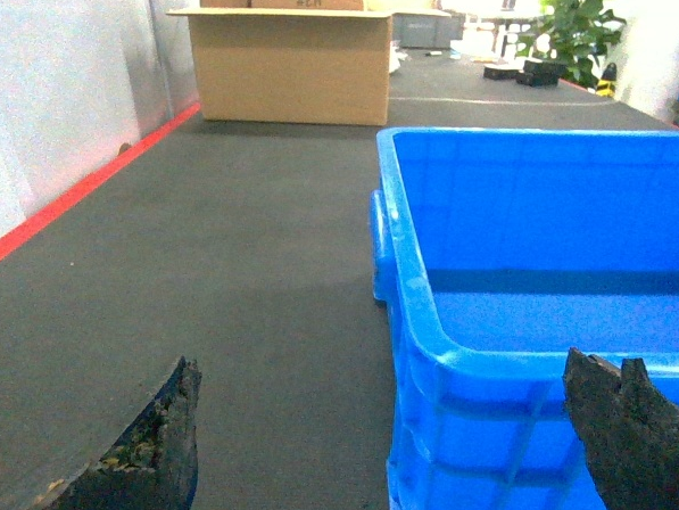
Operator: Hey, which is nearer the camera, point (125, 475) or point (386, 63)?
Robot: Point (125, 475).
Operator: What's the camera's distance to point (147, 199)? Roughly is fine. Don't use digits.
Robot: Seven hundred forty-seven millimetres.
Operator: How much further away from here is point (32, 107) than point (661, 210)? Roughly is fine. Don't use digits.
Robot: Two hundred thirty-seven millimetres.
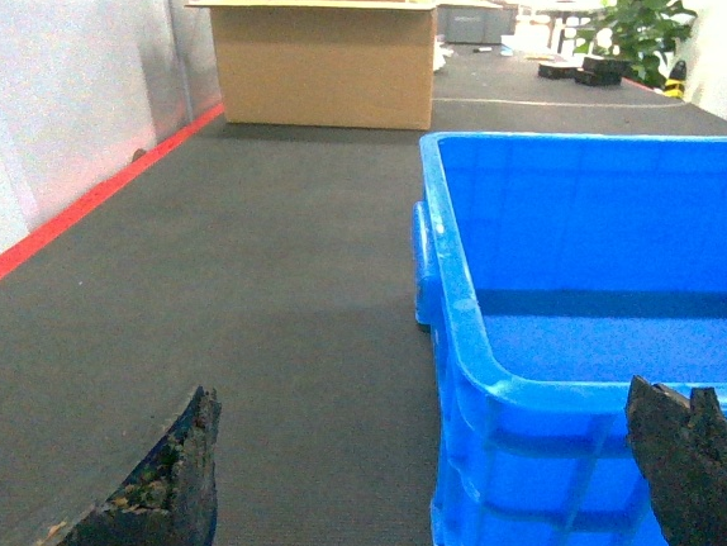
Operator: Hey, which is nearer the camera, point (141, 487) or point (473, 309)?
Robot: Point (141, 487).
Operator: What's the camera's distance to point (280, 231)? Roughly is fine. Don't use digits.
Robot: Six hundred ninety-five millimetres.
Operator: How much further away from here is point (115, 114) than point (160, 270)? Roughly is fine. Don't use digits.
Robot: Three hundred thirty-two millimetres.
